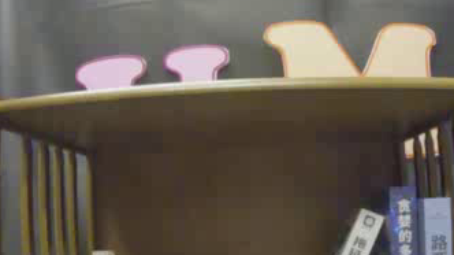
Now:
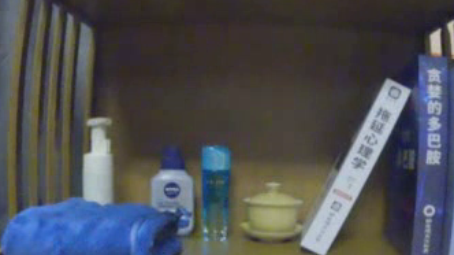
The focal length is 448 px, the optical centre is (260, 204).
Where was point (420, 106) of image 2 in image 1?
[392, 234]
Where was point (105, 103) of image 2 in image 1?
[106, 224]
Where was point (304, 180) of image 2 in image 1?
out of view
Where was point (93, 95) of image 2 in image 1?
[94, 218]
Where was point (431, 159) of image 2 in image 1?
out of view
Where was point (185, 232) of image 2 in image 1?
out of view
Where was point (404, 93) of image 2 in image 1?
[377, 221]
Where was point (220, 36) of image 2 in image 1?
[207, 157]
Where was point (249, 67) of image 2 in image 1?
[236, 187]
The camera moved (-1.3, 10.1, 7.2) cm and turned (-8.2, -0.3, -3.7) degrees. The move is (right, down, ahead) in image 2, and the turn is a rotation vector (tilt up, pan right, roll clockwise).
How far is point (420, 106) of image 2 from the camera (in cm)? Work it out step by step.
Match in image 1: (392, 234)
Lens distortion: too large to triangulate
Depth ≈ 46.8 cm
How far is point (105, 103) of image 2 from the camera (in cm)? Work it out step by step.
Match in image 1: (106, 224)
Lens distortion: too large to triangulate
Depth ≈ 67.4 cm
